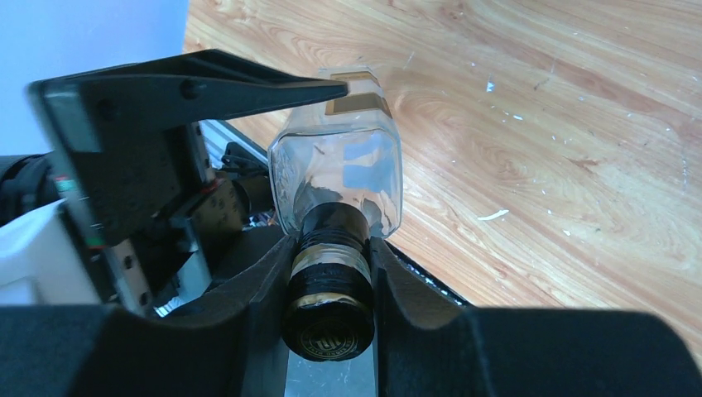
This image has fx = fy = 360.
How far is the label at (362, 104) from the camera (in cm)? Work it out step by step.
Actual size ≈ 3.2 cm
Opposite edges: (327, 103), (388, 105)
Size in pixels = √((388 − 327)² + (105 − 103)²) = 61 px
Distance = focal length × actual size ÷ size in pixels = 360 × 3.2 ÷ 61 = 18.9 cm
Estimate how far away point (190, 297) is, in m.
0.199
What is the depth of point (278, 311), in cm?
10.6
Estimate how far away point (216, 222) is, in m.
0.206
